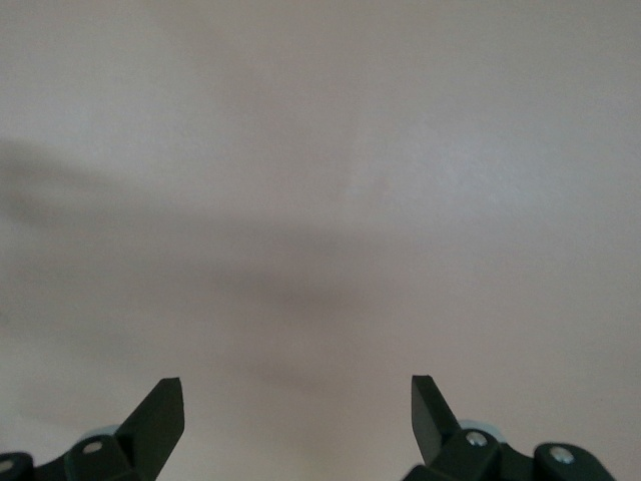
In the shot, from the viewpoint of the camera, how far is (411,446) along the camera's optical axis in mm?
577

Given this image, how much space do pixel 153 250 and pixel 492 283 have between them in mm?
512

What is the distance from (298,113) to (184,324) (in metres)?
0.375

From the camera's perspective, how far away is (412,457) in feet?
1.900

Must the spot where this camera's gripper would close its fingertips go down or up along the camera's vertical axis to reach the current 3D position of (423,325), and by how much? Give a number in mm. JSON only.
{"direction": "down", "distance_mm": 59}

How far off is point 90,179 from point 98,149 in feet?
0.168

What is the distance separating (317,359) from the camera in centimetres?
58.9

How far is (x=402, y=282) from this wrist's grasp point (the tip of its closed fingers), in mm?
406

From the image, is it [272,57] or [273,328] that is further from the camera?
[273,328]

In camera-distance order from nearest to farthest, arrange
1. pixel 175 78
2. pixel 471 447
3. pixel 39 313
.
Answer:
1. pixel 471 447
2. pixel 175 78
3. pixel 39 313

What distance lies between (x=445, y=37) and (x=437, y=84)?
59 mm

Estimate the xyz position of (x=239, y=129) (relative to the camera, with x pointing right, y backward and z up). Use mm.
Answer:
(-122, -567, 165)

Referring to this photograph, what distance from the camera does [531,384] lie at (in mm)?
533

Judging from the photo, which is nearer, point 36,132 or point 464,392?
point 464,392

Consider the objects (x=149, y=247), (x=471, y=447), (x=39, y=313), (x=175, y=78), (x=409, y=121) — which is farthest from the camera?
(x=39, y=313)

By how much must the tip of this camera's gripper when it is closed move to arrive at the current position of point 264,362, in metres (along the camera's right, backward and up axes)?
(-0.080, -0.442, -0.128)

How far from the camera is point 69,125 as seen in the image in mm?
621

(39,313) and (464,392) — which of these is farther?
(39,313)

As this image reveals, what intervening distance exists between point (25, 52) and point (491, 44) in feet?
2.322

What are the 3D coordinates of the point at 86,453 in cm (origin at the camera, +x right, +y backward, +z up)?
(-6.2, -10.1, -5.6)

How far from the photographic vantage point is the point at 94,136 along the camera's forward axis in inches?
24.19

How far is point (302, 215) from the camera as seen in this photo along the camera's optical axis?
566 millimetres

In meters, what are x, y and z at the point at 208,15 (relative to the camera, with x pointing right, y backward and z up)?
(-0.165, -0.555, 0.327)

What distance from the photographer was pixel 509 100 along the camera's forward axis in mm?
495

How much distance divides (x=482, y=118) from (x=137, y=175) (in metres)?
0.514

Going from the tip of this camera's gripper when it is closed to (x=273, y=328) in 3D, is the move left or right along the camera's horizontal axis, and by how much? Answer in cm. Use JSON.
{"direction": "left", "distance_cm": 6.5}

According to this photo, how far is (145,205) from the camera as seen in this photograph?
2.007 feet
